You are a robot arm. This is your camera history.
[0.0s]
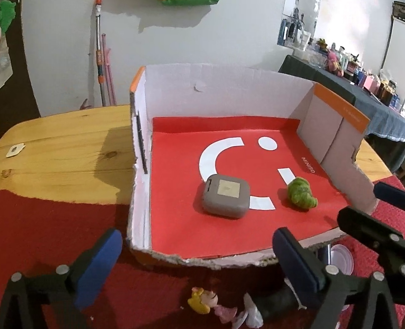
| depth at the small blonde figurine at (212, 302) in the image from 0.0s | 11.6 cm |
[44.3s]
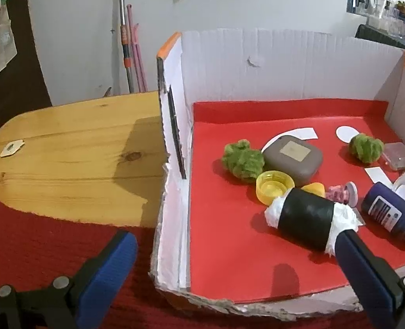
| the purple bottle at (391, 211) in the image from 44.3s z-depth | 12.9 cm |
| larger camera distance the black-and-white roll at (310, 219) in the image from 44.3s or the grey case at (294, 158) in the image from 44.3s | The grey case |
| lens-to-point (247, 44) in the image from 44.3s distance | 21.7 cm |
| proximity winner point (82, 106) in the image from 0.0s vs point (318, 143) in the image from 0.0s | Point (318, 143) in the image from 0.0s |
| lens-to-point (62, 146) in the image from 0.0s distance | 26.2 cm |
